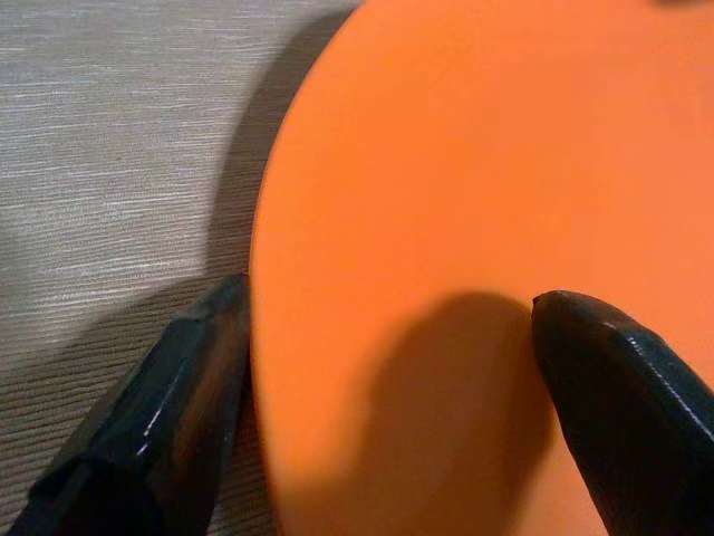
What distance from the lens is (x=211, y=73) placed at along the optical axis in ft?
0.466

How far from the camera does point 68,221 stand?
10.5cm

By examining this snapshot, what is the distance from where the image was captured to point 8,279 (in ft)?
0.313

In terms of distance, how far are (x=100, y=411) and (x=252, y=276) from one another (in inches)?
1.43

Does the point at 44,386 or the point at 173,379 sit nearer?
the point at 173,379

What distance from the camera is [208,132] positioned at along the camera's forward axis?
0.419 ft

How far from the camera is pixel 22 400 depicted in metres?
0.086

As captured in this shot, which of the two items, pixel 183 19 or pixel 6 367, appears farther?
pixel 183 19

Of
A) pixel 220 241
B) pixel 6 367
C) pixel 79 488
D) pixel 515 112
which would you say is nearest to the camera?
pixel 79 488

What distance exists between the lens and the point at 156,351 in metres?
0.071

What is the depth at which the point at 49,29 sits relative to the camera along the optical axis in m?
0.140

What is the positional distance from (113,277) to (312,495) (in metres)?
0.063

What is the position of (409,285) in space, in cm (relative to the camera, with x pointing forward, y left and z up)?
(10.1, -1.1, -0.3)

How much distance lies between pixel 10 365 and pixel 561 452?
0.362ft

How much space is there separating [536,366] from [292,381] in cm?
5.4

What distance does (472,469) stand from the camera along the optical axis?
0.291 ft

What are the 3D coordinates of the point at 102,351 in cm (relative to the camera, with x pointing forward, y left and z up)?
(9.3, 5.4, -1.7)

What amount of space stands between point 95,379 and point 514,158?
11.3 centimetres

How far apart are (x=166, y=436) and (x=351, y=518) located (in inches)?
1.43

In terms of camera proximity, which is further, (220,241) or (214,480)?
(220,241)

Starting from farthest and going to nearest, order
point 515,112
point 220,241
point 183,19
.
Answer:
point 183,19
point 515,112
point 220,241

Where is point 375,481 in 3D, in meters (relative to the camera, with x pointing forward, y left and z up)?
(0.083, -0.002, -0.039)

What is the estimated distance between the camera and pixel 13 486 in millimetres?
79
